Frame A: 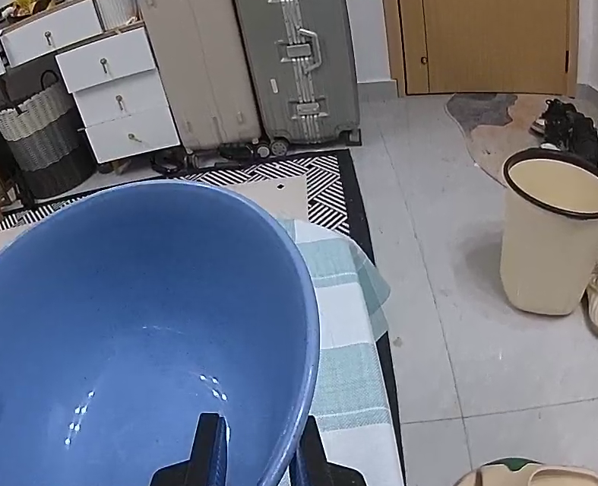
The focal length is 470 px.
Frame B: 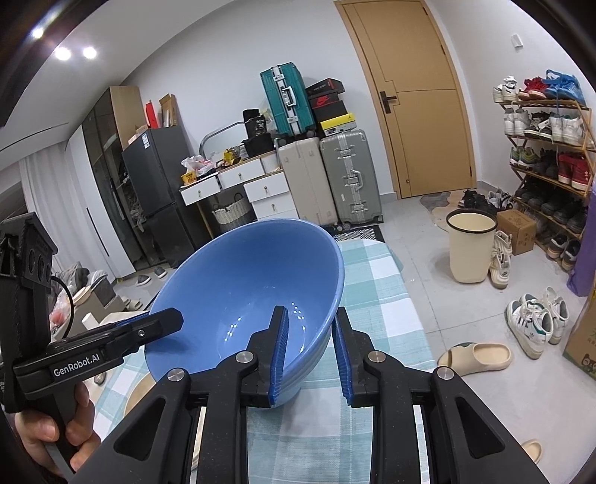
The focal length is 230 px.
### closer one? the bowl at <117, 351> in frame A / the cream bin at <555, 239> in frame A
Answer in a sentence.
The bowl is nearer the lens.

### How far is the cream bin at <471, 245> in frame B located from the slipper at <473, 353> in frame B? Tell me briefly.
Around 51.6 cm.

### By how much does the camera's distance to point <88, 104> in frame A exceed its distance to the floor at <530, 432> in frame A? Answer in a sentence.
My estimate is 94.2 cm.

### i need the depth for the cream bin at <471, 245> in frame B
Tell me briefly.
87.8 cm from the camera.

